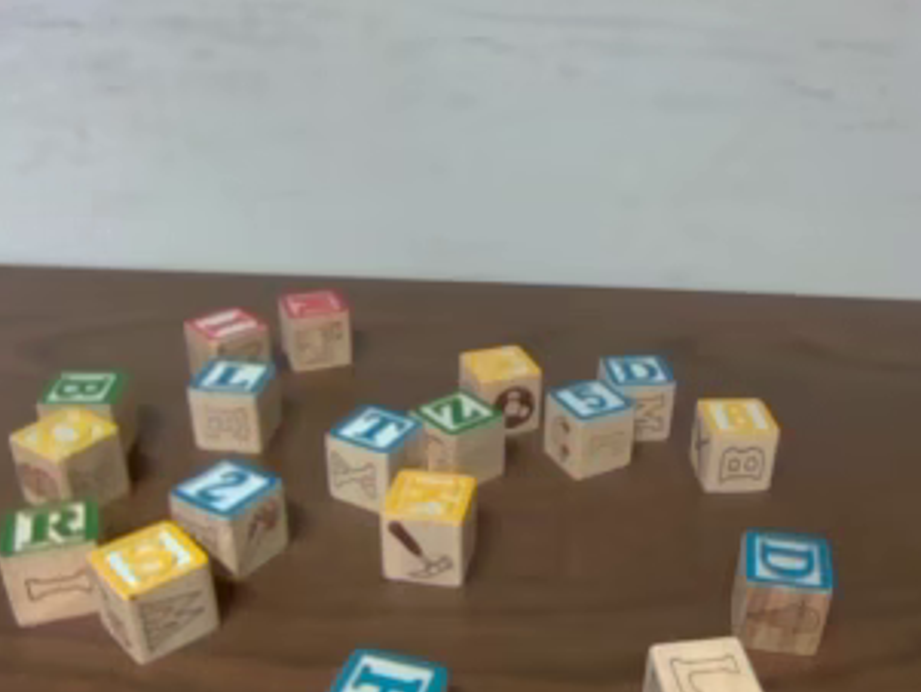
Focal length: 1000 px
<question>If the goal is to get the yellow-faced cube @ (154, 567) farther from the photo's vertical midline, should I tap its left or right side? Format: JSON</question>
<answer>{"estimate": "right"}</answer>
<question>Measuring sideways from the yellow-faced cube @ (154, 567), which edge of the frame, right or left, could a ruler reach only in the longest distance? Format: JSON</question>
<answer>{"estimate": "right"}</answer>
